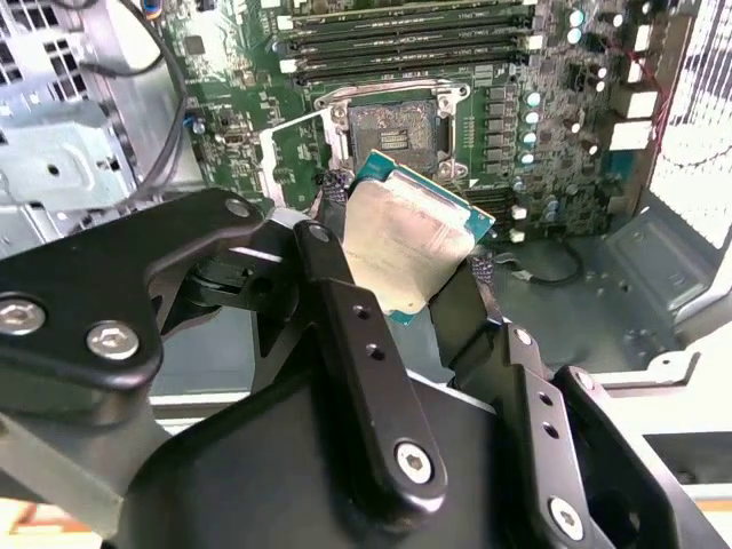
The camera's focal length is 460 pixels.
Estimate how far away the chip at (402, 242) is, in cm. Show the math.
True span ≈ 4.2 cm
Endpoints: (345, 207), (453, 274)
Span in pixels = √((453 - 345)² + (274 - 207)²) = 127 px
Distance from the camera = focal length × true span / span in pixels = 460 × 4.2 / 127 = 15.2 cm
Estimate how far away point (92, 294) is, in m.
0.065
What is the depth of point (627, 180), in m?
0.313
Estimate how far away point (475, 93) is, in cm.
29.6
